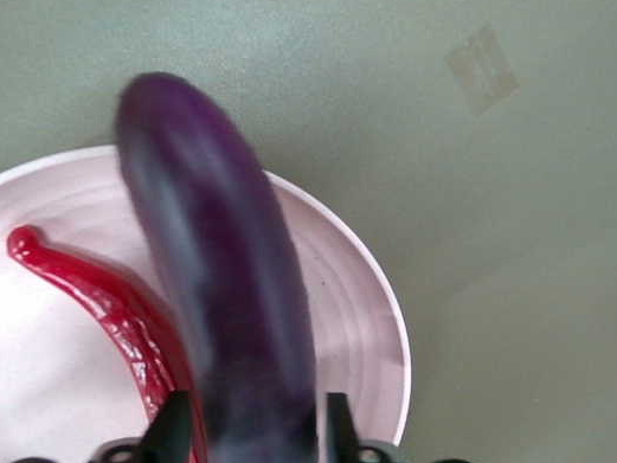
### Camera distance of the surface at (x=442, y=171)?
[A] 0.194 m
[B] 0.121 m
A

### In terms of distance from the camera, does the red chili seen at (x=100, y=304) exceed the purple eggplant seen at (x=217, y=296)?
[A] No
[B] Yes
B

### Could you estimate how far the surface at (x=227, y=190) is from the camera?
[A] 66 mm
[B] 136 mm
B

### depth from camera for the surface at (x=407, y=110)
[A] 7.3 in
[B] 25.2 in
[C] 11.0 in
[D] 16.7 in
A

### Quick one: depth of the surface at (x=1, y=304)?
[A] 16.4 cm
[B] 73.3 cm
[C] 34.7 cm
A

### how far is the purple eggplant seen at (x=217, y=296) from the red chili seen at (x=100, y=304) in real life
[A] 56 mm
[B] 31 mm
A

